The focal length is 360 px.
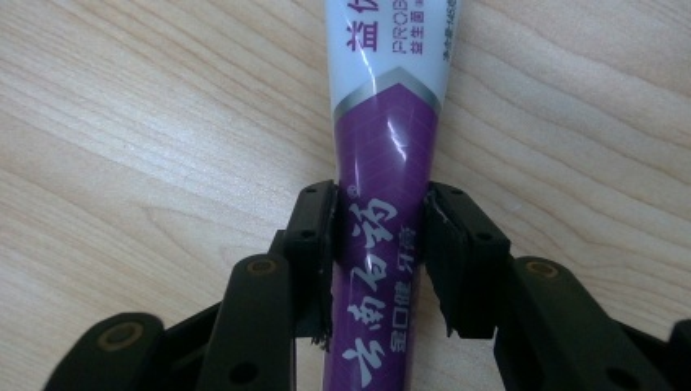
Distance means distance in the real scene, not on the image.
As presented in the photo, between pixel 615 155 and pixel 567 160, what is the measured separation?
1.5 centimetres

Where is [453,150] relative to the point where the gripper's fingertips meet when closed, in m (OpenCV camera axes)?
(0.028, -0.021, 0.006)

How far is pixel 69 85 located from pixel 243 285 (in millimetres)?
109

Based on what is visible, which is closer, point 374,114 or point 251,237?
point 374,114

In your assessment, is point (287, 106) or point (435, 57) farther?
point (287, 106)

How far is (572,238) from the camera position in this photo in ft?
0.400

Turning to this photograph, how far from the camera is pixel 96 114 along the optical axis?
0.122m

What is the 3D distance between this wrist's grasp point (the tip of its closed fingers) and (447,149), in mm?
34

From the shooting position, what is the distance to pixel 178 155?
123 mm

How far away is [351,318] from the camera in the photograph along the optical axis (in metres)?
0.083

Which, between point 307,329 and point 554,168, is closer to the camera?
point 307,329

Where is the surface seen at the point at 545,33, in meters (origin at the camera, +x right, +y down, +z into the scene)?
(0.062, -0.050, 0.110)

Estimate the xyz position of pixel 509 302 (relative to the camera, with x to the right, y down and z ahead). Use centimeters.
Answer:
(3.2, 2.1, 6.8)

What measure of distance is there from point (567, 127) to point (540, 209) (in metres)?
0.028

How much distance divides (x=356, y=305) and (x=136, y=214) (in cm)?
9.3

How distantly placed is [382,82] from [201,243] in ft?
0.296

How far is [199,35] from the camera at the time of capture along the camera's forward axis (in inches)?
4.53

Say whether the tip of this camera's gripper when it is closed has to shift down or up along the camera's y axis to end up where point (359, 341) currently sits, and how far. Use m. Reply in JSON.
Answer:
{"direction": "down", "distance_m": 0.028}

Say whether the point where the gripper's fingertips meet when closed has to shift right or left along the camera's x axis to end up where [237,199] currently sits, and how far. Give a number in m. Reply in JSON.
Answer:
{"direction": "left", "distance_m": 0.047}

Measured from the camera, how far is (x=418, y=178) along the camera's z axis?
0.081 meters

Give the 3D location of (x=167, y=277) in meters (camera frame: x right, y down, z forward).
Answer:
(-0.067, 0.031, 0.132)

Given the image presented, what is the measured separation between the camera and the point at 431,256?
0.088 metres

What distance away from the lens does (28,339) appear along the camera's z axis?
141 millimetres

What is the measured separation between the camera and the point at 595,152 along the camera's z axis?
0.116 metres

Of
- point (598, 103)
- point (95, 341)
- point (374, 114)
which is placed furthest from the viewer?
point (598, 103)

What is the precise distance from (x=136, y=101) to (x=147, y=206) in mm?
37

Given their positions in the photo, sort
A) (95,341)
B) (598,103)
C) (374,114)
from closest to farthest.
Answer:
(95,341) → (374,114) → (598,103)
